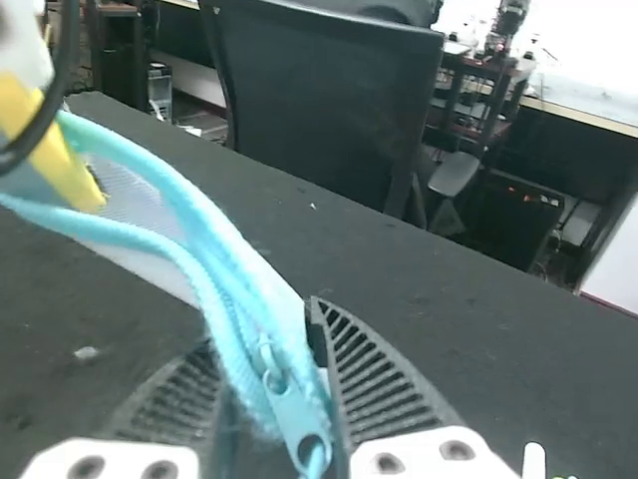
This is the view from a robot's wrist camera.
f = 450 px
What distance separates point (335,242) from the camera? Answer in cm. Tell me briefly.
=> Looks like 43.4 cm.
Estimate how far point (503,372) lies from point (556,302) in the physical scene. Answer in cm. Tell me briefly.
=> They're about 11.8 cm apart.
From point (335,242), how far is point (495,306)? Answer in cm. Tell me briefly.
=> 15.5 cm
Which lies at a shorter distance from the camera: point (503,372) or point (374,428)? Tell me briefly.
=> point (374,428)
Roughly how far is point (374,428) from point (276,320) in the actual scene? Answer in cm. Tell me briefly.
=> They're about 3.7 cm apart.
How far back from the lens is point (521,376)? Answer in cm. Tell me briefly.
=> Looks like 32.9 cm.
